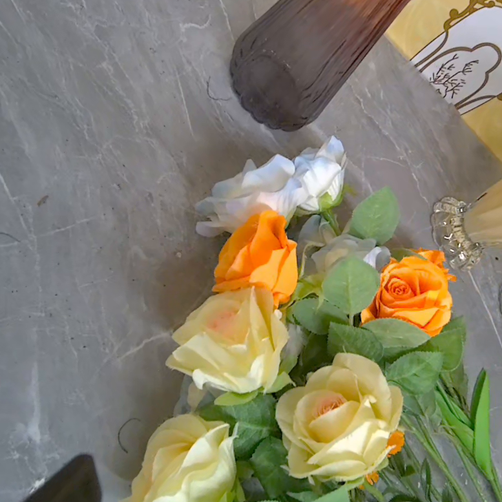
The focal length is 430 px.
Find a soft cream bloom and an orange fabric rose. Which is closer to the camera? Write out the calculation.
Soft cream bloom: pixel (337, 415), depth ≈ 26.5 cm
Orange fabric rose: pixel (260, 251), depth ≈ 30.4 cm
Compare the depths: 26.5 < 30.4
Answer: soft cream bloom
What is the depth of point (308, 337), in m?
0.34
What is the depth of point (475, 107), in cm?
68.2
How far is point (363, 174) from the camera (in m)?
0.50
